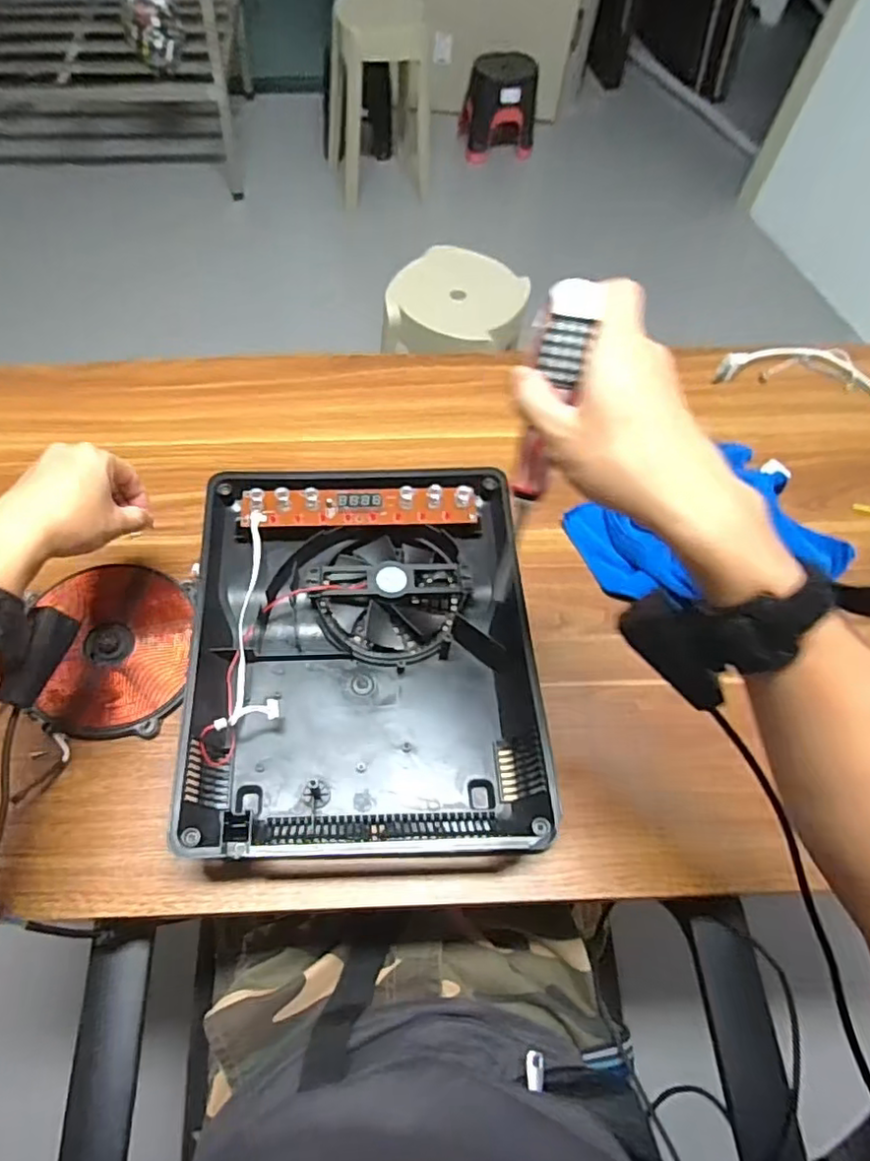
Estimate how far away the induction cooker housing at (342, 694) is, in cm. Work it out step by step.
Opposite edges: (364, 470), (364, 870)
Physical size ≈ 33.1 cm
Apparent size = 870 - 470 = 400 px
Focal length ≈ 620 px
Depth = focal length · physical size / apparent size = 620 · 33.1 / 400 = 51.3 cm
